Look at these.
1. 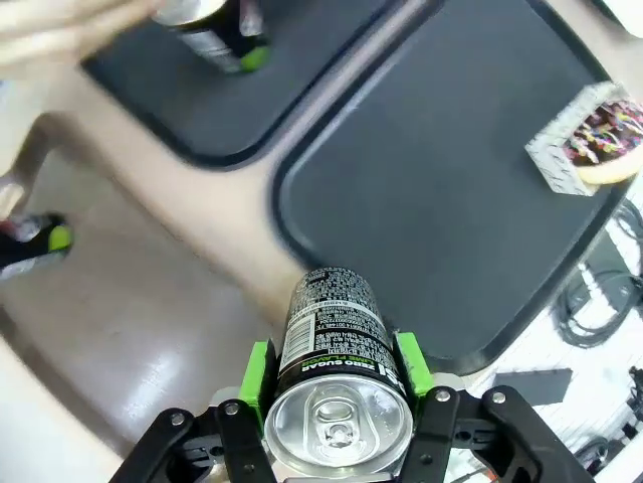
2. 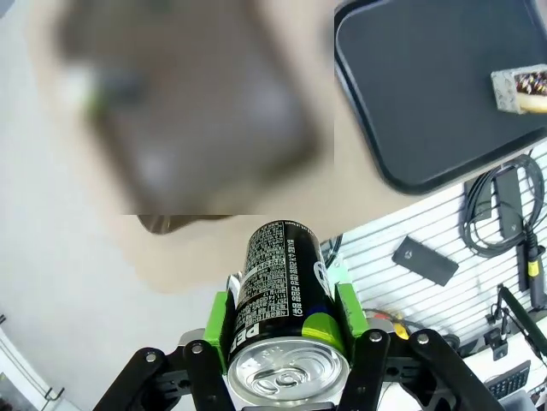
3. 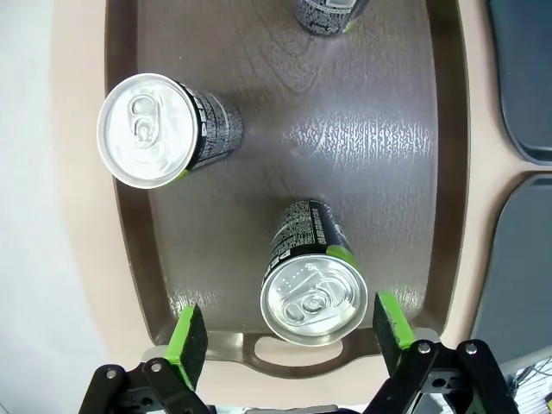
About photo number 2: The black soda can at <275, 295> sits 12.4 cm from the camera.
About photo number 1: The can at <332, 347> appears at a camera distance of 12.1 cm.
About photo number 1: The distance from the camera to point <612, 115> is 21.0 cm.
